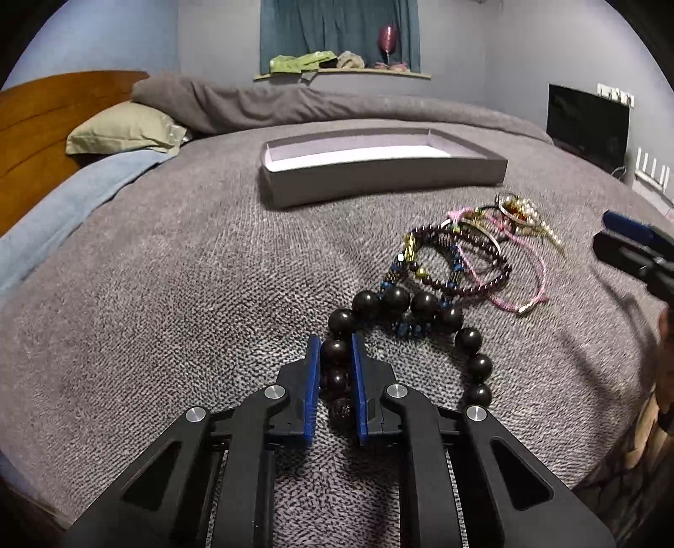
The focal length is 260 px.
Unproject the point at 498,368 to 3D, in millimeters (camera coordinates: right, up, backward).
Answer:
(86, -48, -113)

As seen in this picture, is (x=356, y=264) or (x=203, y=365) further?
(x=356, y=264)

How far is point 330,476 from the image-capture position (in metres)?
0.084

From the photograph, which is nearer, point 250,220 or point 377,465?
point 377,465

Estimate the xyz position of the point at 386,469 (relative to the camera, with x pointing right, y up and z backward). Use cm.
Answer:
(2.1, -8.1, -8.7)

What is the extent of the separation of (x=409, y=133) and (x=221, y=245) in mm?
384

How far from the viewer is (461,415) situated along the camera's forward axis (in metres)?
0.067

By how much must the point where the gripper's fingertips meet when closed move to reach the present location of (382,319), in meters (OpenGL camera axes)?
(0.024, 0.014, -0.002)

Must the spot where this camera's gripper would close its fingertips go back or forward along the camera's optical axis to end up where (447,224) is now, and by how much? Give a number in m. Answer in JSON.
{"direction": "forward", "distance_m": 0.040}

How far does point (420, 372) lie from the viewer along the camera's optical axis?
115 mm

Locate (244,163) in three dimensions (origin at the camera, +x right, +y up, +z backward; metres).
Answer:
(-0.160, 0.196, -0.394)

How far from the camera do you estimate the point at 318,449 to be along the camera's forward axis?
9.3 centimetres

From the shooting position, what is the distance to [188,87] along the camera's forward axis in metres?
0.667

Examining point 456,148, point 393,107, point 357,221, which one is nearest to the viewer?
point 357,221

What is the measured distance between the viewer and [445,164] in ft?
0.787

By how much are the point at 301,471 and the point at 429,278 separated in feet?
0.375

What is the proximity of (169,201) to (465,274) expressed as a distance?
0.348 meters

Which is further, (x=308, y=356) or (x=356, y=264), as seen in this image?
(x=356, y=264)

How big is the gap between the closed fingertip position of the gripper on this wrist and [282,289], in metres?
0.041

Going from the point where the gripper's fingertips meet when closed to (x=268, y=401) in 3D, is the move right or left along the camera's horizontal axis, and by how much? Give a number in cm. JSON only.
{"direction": "left", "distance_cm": 2.1}

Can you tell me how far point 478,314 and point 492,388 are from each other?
45mm

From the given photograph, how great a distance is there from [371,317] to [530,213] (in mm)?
186

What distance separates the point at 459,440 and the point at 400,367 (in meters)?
0.057

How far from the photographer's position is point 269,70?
1.646 metres

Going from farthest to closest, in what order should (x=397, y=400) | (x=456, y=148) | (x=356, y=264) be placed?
(x=456, y=148) > (x=356, y=264) > (x=397, y=400)

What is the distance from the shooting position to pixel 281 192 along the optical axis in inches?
8.57

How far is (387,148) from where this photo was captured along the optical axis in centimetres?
39.3
